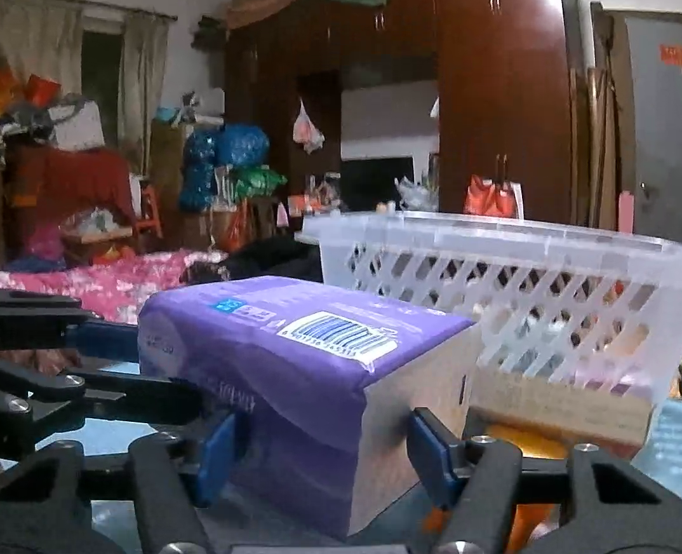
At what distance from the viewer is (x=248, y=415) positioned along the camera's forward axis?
137 millimetres

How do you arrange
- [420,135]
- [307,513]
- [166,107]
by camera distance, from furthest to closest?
[166,107] > [420,135] > [307,513]

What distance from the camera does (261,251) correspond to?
163.8 centimetres

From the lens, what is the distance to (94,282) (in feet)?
5.13

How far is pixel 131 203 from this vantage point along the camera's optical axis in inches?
125.22

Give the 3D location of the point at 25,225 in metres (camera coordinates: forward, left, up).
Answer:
(2.396, 1.897, 0.342)

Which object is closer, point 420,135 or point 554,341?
point 554,341

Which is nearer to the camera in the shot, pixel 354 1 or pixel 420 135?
pixel 354 1

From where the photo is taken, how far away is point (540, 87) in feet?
7.08

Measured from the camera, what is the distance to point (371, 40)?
2.72 meters

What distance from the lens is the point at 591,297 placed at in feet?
0.76

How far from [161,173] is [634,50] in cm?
336.6

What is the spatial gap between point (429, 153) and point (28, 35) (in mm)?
3087

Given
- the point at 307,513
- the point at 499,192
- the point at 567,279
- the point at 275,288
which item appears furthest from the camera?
the point at 499,192

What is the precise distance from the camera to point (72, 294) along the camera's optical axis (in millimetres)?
1359

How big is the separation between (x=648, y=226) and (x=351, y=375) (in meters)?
2.63

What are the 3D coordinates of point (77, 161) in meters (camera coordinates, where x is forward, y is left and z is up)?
(2.636, 1.671, 0.766)

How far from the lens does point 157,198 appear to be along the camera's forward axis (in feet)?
11.47

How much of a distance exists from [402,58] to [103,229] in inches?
82.93

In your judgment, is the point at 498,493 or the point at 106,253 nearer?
the point at 498,493

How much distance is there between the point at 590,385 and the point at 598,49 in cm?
290.4

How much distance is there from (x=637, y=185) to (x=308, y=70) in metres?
2.23

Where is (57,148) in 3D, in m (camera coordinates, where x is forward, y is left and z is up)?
(2.523, 1.770, 0.834)
